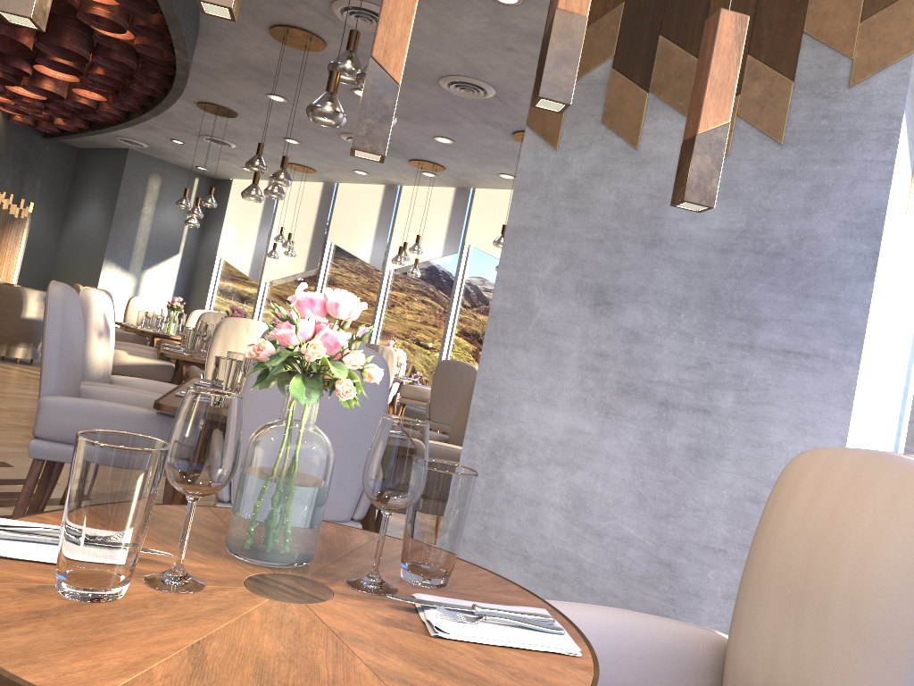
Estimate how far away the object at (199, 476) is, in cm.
99.7
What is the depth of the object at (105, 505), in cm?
91.0
